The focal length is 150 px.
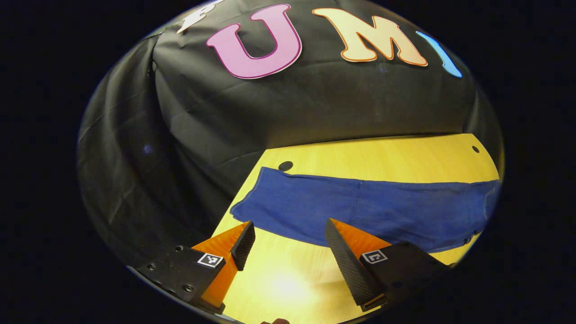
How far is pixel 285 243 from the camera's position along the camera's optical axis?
27.1cm

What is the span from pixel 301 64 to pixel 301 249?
528 millimetres

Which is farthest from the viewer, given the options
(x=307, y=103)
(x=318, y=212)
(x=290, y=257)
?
(x=307, y=103)

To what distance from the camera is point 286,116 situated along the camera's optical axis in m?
0.47

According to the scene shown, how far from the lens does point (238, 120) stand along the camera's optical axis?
1.726ft

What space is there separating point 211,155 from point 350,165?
655mm

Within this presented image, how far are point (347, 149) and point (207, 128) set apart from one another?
0.61m

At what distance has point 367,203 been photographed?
0.950ft

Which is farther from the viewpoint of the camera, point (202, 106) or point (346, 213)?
point (202, 106)

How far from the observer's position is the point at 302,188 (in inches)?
15.69

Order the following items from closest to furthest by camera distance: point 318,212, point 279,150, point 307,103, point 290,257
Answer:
point 290,257 < point 318,212 < point 307,103 < point 279,150

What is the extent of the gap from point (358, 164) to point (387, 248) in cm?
37.9

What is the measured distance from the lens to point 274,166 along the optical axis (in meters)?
0.54

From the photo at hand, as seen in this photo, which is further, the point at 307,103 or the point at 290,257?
the point at 307,103

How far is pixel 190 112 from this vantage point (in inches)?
20.41

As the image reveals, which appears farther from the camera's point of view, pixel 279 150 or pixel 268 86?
pixel 279 150

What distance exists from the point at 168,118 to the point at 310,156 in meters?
0.77

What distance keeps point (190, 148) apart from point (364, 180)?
0.82 meters

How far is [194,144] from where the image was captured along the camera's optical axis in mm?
652

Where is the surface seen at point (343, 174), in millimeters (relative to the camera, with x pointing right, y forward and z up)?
(161, 395, -34)

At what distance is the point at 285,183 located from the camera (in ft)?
1.42

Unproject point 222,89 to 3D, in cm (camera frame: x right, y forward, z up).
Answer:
(-24.2, 42.8, 31.5)

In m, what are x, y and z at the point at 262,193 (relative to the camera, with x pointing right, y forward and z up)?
(-0.081, 0.433, -0.101)
